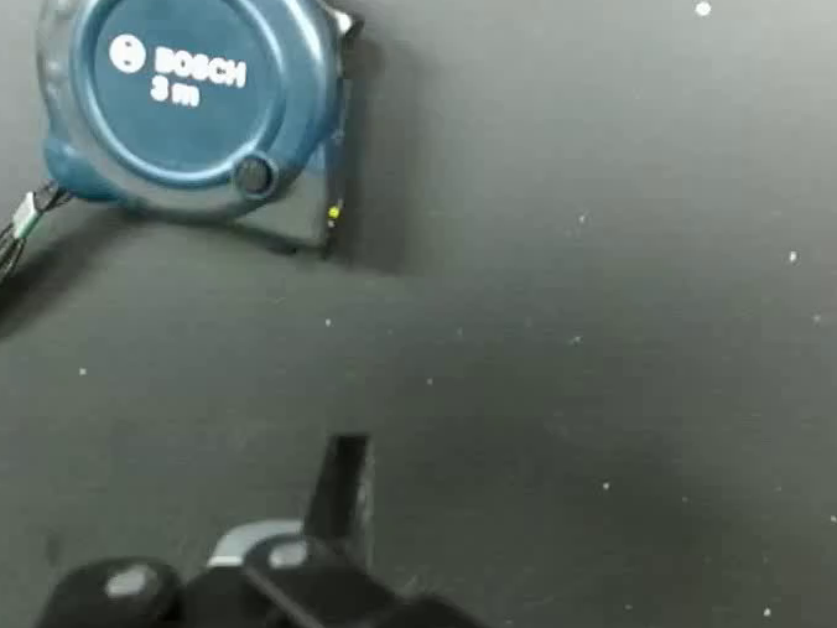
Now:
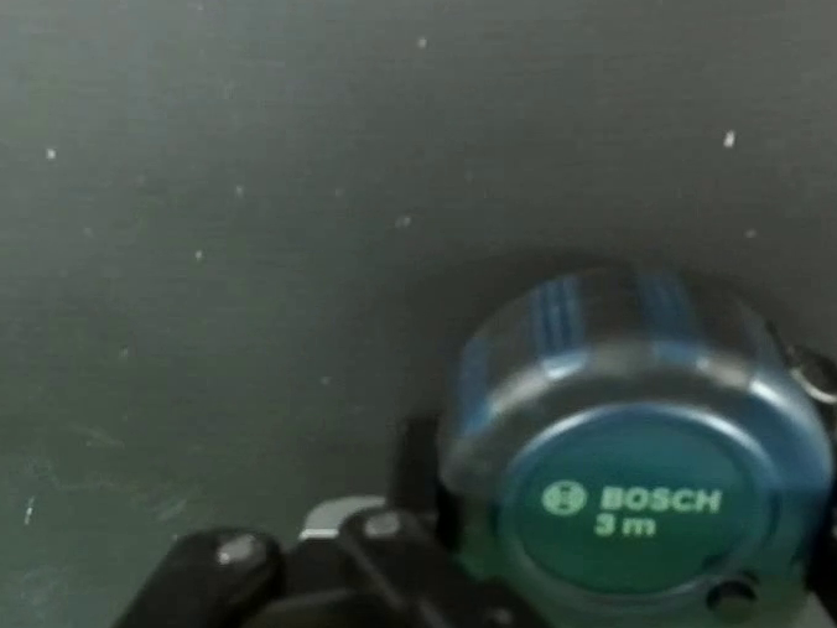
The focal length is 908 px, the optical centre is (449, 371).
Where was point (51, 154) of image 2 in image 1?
[330, 322]
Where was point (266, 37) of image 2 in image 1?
[480, 228]
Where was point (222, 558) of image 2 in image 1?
on the gripper
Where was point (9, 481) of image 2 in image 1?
hidden
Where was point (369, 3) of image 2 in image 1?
[547, 198]
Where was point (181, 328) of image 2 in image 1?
[417, 438]
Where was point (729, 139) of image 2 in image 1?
[795, 256]
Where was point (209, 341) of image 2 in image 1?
[438, 445]
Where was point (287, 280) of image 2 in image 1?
[495, 392]
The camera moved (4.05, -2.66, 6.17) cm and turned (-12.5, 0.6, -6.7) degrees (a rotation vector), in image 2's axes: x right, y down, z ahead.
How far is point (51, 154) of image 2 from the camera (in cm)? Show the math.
Match in image 1: (330, 322)
Lens distortion: small
Without the rotation = (330, 322) rotated by (12.5, -0.6, 6.7) degrees = (334, 103)
Parallax in x = 334 - 51 = 283 px
Pixels from centre = 334 - 449 = -115 px
Depth = (focal length · move right - pixels from centre · move ahead) / parallax = (908 · 4.05 - (-115) · 6.17) / 283 = (3677.4 - (-709.55)) / 283 = 4386.95 / 283 = 15.5 cm
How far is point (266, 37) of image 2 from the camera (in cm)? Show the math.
Match in image 1: (480, 228)
Lens distortion: small
Without the rotation = (480, 228) rotated by (12.5, -0.6, 6.7) degrees = (502, 19)
Parallax in x = 502 - 266 = 236 px
Pixels from centre = 502 - 449 = 53 px
Depth = (focal length · move right - pixels from centre · move ahead) / parallax = (908 · 4.05 - 53 · 6.17) / 236 = (3677.4 - 327.01) / 236 = 3350.39 / 236 = 14.2 cm
